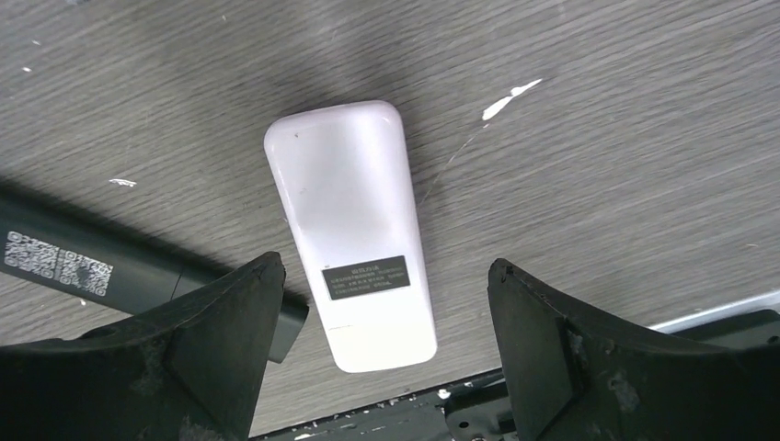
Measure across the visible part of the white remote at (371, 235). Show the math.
Physical span ≈ 5.1 cm
Opposite edges: (297, 248), (418, 228)
Span in pixels = √((418 - 297)² + (248 - 228)²) = 123 px
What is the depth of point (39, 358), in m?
0.047
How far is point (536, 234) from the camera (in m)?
0.191
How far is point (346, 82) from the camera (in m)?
0.156
